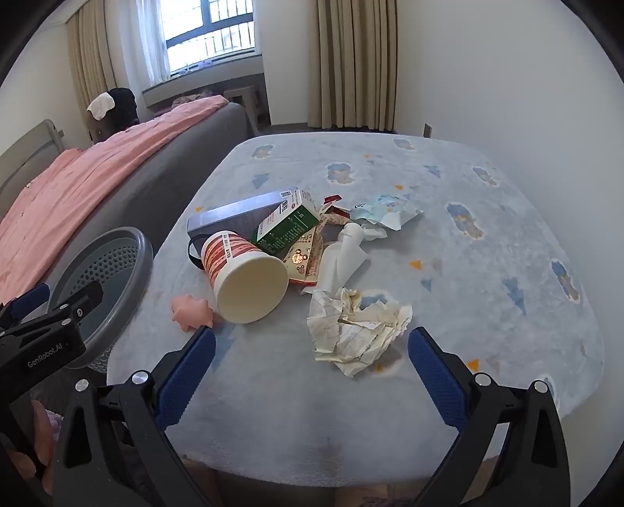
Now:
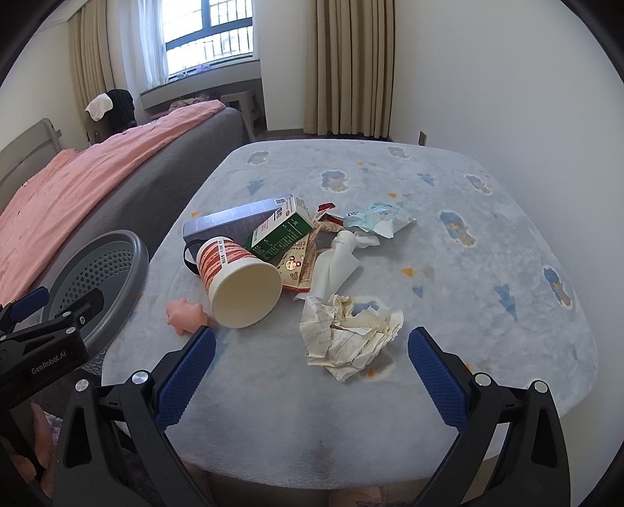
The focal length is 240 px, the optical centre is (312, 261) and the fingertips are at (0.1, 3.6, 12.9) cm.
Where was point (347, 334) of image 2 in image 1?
[355, 329]
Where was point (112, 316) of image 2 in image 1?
[117, 313]
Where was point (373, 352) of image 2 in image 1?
[382, 347]
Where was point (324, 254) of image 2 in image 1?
[331, 247]
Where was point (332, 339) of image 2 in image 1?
[340, 334]
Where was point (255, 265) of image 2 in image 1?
[261, 259]
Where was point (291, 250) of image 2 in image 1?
[297, 243]
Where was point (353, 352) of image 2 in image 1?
[362, 347]
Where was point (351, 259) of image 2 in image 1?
[359, 252]
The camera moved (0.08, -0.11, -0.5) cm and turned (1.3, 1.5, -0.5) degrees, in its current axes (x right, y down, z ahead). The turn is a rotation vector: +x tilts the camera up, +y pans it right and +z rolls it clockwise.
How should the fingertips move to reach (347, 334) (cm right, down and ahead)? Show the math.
Match in image 1: (355, 329)
Lens distortion: small
With the camera's turn undone = (355, 329) rotated by (-1.3, -1.5, 0.5) degrees = (348, 335)
Shift in x = 348 − 347 = 1 px, too small to triangulate
Depth ≈ 18.2 cm
Right of the camera ≈ 2.7 cm
Down from the camera ≈ 5.8 cm
Offset = (right, down, depth) − fingertips = (2.7, 5.8, 18.2) − (0.1, 3.6, 12.9) = (2.6, 2.2, 5.3) cm
Would the fingertips close on that exact spot? no
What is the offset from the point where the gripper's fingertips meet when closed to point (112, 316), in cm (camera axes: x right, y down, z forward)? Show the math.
Match in image 1: (117, 313)
Lens distortion: too large to triangulate
Depth ≈ 20.8 cm
Right of the camera ≈ -24.1 cm
Down from the camera ≈ 6.7 cm
Offset = (right, down, depth) − fingertips = (-24.1, 6.7, 20.8) − (0.1, 3.6, 12.9) = (-24.2, 3.1, 7.9) cm
Would the fingertips close on that exact spot? no
